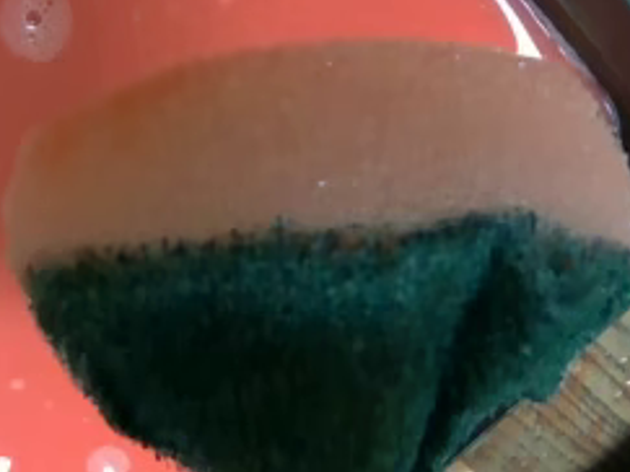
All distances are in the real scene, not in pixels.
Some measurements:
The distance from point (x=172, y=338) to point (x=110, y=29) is 5.0 inches.
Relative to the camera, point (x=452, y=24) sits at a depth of 7.5 inches.
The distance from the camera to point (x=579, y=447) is 9.7 inches.
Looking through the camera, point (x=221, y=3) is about 7.2 inches away.
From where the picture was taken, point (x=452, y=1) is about 7.5 inches away.
